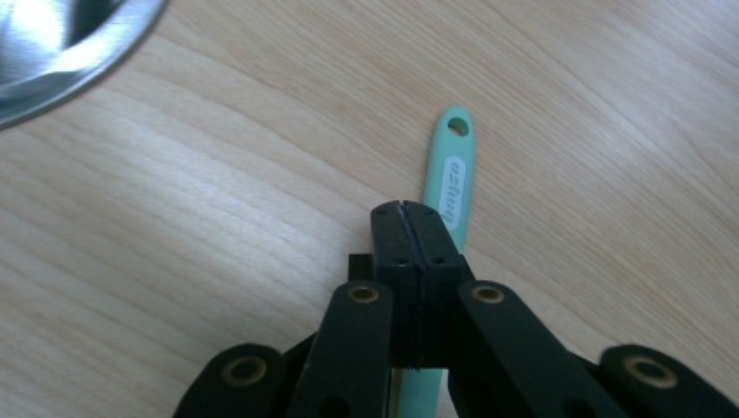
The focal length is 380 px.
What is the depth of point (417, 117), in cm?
13.2
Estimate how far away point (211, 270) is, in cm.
10.4
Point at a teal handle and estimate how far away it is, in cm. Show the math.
Position in the image: (447, 190)
Edge pixels: (427, 175), (471, 180)
Apparent size = sqrt((471 - 427)^2 + (180 - 175)^2) = 44 px
Actual size: about 1.5 cm
Distance = focal length * actual size / apparent size = 380 * 1.5 / 44 = 13.0 cm
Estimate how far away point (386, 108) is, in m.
0.131
